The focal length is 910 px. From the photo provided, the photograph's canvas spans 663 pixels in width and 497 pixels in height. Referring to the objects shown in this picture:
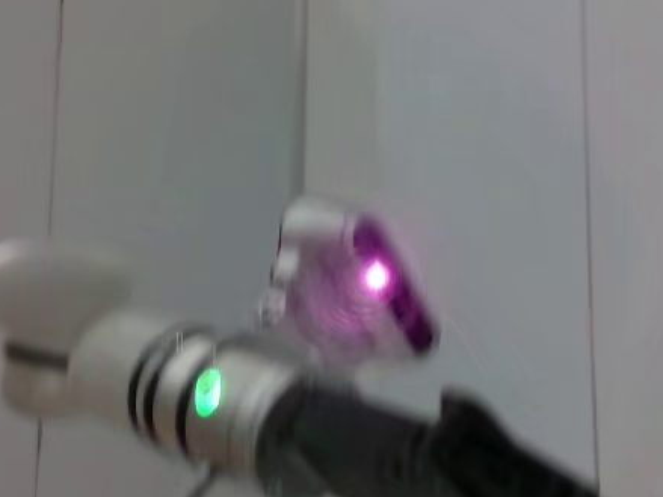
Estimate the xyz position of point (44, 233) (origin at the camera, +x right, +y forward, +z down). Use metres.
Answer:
(-0.415, 1.350, -0.022)

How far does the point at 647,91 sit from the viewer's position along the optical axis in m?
0.581

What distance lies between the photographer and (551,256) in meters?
0.676

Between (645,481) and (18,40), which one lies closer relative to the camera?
(645,481)

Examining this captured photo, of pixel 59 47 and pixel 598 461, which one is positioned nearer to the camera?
pixel 598 461

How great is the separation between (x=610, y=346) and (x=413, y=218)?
1.086ft

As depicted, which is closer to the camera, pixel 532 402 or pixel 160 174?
pixel 532 402

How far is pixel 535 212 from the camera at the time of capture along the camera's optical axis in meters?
0.697

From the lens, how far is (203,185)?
4.613 feet

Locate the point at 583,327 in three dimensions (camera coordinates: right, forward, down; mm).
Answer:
(178, 638, 55)

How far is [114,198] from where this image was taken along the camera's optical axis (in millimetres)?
1379

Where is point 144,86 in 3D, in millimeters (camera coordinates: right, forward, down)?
(-285, 1413, -246)

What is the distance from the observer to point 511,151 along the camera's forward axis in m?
0.733

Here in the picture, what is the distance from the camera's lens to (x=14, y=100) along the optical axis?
1.372m

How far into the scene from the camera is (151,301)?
1.367m

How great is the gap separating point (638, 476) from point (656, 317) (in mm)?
105

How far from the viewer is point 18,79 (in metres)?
1.378

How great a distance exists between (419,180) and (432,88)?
90mm

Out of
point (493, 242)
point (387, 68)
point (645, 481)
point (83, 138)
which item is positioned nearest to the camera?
point (645, 481)

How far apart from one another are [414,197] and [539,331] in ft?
0.843

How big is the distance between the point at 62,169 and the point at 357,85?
1.717ft

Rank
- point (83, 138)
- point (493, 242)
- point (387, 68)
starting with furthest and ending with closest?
point (83, 138), point (387, 68), point (493, 242)

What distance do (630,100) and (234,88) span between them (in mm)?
924
